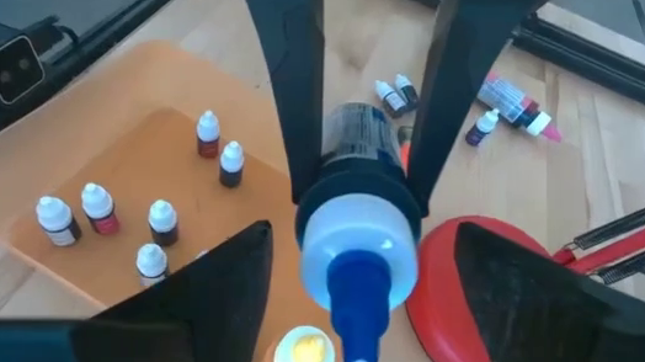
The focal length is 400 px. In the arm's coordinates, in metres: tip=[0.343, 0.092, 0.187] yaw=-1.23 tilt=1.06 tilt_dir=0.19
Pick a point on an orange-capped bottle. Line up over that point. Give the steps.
Orange-capped bottle: at (297, 357)
Going straight down, the gripper lands at: (364, 251)
Gap right in the picture ~ -0.001 m
Gap up in the picture ~ -0.003 m
Picture right, in the arm's axes = (cos(yaw), sin(yaw)) = (cos(-1.23), sin(-1.23)) = (0.334, -0.942)
Picture up, in the arm's axes = (-sin(yaw), cos(yaw)) = (0.942, 0.334)
Move = gap right * picture right + gap up * picture up = -0.001 * (0.334, -0.942) + (-0.003) * (0.942, 0.334) = (-0.003, 0.000) m
Goal = tip + move = (0.343, 0.092) + (-0.003, 0.000) = (0.340, 0.092) m
Length of the move = sqrt((-0.003)**2 + 0.000**2) = 0.003 m
Lined up before moving (within 0.02 m)? 0.003 < 0.02, so yes
